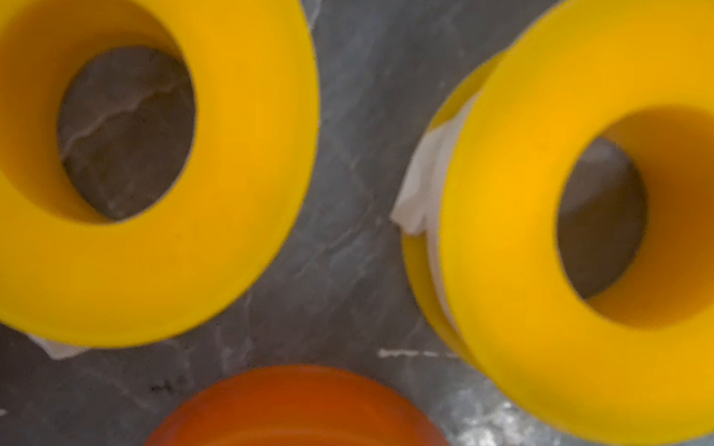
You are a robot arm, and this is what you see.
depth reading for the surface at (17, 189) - 0.065 m
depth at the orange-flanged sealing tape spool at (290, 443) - 0.067 m
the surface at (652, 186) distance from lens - 0.098 m
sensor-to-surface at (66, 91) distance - 0.087 m
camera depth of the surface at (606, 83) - 0.075 m
